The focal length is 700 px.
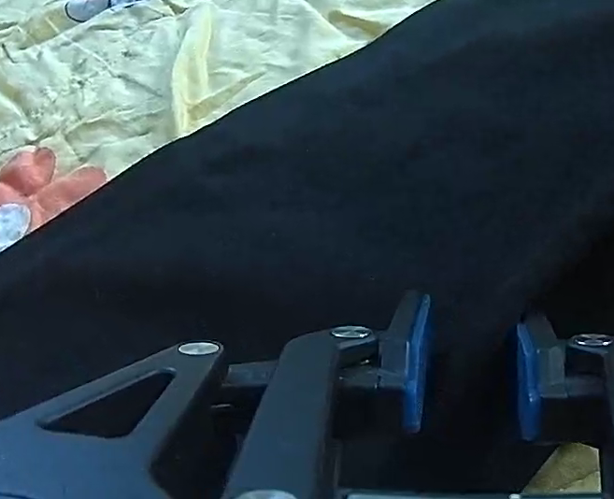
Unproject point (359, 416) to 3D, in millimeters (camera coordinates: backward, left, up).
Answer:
(-100, -7, -24)

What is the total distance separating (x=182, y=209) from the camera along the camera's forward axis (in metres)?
0.228

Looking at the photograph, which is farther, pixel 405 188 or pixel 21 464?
pixel 405 188

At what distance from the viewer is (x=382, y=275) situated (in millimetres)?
180

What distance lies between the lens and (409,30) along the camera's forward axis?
0.881ft

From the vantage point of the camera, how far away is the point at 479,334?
0.150 metres

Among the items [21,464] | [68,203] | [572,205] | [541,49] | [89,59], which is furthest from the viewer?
[89,59]

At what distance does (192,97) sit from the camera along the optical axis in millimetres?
293

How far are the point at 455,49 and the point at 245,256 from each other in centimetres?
11.3

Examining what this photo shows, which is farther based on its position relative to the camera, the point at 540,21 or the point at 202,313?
the point at 540,21

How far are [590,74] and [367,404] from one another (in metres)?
0.155

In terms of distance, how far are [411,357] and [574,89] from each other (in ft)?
0.437

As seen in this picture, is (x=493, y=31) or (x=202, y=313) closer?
(x=202, y=313)

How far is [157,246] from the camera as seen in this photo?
0.703 ft

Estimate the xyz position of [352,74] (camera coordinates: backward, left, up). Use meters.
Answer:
(-0.256, -0.016, 0.065)

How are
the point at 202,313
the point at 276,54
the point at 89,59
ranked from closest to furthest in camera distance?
the point at 202,313 → the point at 276,54 → the point at 89,59

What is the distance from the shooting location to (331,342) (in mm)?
106

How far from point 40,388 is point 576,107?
0.181 m

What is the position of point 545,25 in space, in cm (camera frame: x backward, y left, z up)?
(-23.4, -8.6, 8.1)

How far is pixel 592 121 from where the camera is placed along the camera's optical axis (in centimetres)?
19.0

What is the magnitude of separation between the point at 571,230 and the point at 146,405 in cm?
11.2

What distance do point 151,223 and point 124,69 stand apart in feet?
0.458

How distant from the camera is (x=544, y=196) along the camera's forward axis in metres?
0.177
